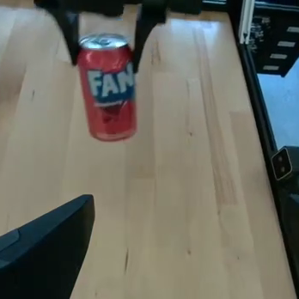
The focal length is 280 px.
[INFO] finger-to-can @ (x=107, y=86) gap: 229 millimetres
